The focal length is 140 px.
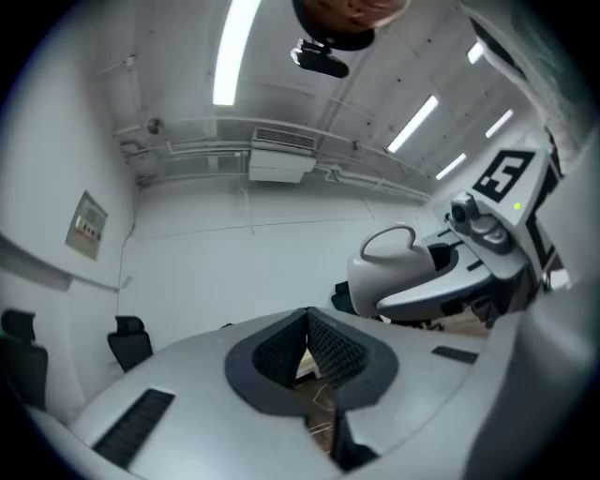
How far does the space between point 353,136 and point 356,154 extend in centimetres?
71.2

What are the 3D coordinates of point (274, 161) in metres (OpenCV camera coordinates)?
(-0.365, -1.068, 1.761)

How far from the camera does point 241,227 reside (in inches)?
70.08

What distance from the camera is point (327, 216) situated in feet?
7.920

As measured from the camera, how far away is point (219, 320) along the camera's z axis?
125.2 centimetres

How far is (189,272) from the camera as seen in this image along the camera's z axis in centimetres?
132.7

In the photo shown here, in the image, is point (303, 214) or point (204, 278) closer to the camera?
point (204, 278)

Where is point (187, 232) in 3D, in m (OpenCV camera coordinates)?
(-1.405, -0.102, 1.485)

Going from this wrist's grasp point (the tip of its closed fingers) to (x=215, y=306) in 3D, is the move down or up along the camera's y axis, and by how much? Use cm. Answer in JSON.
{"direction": "down", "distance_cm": 65.1}

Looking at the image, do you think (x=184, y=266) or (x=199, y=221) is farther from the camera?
(x=199, y=221)

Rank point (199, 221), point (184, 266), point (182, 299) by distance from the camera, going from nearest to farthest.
1. point (182, 299)
2. point (184, 266)
3. point (199, 221)

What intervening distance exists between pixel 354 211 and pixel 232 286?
254.1 centimetres

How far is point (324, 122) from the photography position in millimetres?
1930

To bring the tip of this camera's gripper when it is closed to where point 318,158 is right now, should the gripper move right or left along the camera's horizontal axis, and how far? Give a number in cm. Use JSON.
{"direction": "right", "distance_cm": 27.5}

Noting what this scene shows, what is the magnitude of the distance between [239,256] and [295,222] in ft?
3.106

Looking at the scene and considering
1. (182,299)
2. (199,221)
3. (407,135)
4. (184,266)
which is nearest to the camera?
(182,299)

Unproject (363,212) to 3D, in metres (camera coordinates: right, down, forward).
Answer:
(1.333, -0.600, 2.868)

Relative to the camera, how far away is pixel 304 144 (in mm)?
1833

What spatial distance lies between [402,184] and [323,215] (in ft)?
10.670

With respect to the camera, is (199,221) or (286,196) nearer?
(199,221)

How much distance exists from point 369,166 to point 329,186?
3.788 feet

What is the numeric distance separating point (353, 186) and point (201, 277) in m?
3.460

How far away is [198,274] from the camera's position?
53.51 inches

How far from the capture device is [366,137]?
2.372m

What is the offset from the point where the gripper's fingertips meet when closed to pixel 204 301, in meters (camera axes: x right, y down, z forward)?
(-1.035, 0.602, 1.163)

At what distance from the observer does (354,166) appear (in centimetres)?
264.3

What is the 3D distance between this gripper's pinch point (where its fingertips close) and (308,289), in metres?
1.747
